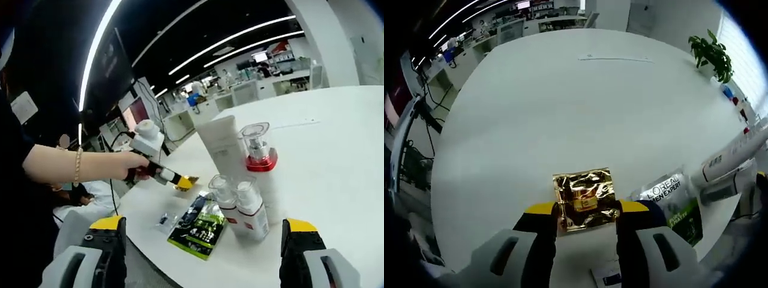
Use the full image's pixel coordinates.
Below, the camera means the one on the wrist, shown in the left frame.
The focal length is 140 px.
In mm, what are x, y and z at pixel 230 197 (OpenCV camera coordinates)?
(49, 68, 169)

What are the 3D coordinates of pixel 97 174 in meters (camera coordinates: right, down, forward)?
(-0.183, 0.055, 0.231)

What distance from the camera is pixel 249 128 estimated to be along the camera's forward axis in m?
0.168

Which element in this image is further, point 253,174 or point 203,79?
point 203,79

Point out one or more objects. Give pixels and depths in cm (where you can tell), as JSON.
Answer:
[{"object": "tall white tube", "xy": [223, 146], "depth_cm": 19.1}, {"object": "small clear packet", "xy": [164, 219]}, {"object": "red collar", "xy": [259, 156], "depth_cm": 15.8}, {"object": "green sachet", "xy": [200, 228], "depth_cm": 25.5}]

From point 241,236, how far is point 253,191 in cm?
11.6

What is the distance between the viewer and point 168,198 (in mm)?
414

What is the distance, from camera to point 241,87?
5.820ft

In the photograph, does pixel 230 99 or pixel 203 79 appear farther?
pixel 203 79

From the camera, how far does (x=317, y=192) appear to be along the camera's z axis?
0.181 m

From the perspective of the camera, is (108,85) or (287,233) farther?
(108,85)

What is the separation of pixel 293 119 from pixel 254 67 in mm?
5000

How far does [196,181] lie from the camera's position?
43.0 centimetres

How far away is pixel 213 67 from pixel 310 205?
611.2 cm

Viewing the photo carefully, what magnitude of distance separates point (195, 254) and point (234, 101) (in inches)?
74.29

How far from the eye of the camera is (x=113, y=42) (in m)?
0.552

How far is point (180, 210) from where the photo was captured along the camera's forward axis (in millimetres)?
341

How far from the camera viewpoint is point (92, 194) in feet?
1.617
